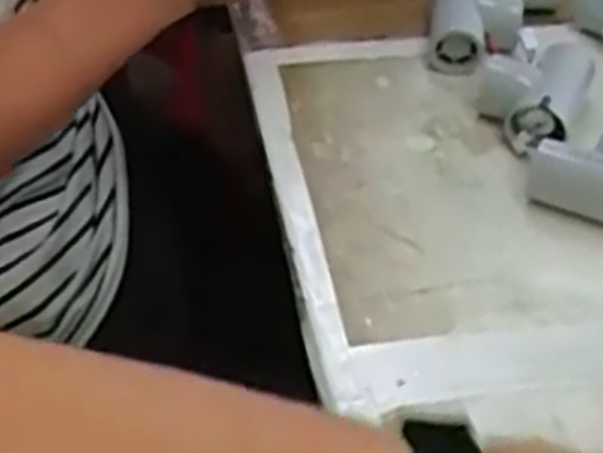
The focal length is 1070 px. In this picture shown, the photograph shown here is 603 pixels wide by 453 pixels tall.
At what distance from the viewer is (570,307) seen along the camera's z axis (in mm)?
530

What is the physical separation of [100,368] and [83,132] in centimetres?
54.6

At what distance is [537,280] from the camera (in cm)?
54.1

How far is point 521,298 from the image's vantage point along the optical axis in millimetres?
532

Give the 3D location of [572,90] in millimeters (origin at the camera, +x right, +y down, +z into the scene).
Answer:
(156, -80, 635)

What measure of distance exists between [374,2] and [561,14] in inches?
5.06

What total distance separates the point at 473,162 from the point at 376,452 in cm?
31.9

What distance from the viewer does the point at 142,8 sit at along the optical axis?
64.6 centimetres

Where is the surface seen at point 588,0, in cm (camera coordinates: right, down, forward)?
(18.6, -14.8, 70.9)

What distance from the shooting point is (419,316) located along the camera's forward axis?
1.723 feet

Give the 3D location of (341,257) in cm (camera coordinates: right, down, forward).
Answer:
(2.0, 1.5, 56.0)

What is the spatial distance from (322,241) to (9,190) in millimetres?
312

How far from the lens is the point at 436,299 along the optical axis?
535mm

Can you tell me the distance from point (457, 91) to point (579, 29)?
0.409ft

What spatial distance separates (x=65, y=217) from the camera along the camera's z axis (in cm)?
80.0

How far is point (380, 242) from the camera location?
1.855 feet

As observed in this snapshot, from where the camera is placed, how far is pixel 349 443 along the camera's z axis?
32.3 cm

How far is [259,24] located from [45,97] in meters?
0.17
